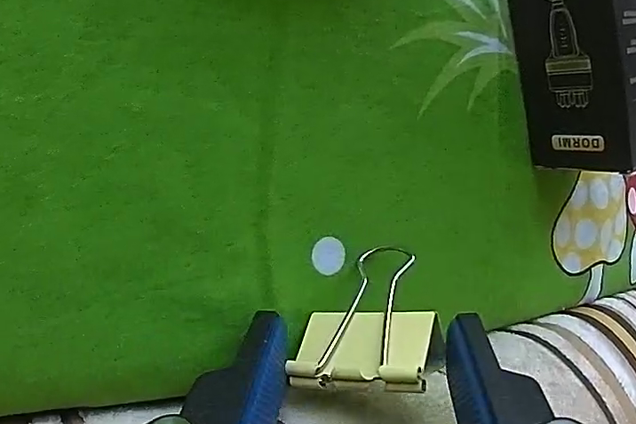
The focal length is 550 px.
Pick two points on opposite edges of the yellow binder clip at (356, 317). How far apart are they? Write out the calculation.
Actual span ~ 3.1 cm
Edges: (311, 316), (436, 320)
Span in the image = sqrt((436 - 311)**2 + (320 - 316)**2) = 125 px
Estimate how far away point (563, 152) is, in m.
0.173
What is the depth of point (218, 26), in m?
0.114
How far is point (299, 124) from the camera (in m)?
0.129
